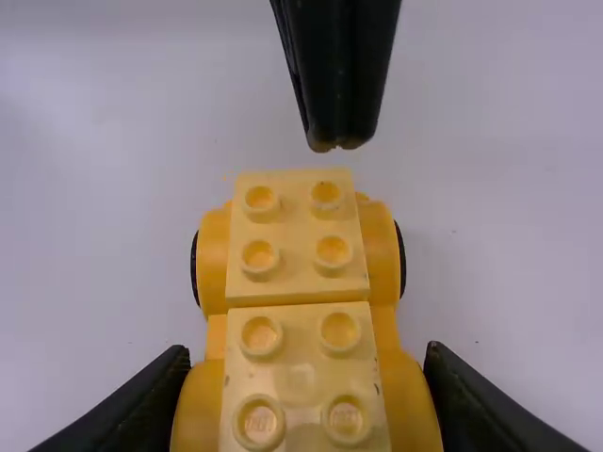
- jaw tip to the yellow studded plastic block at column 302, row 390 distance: 2.3cm
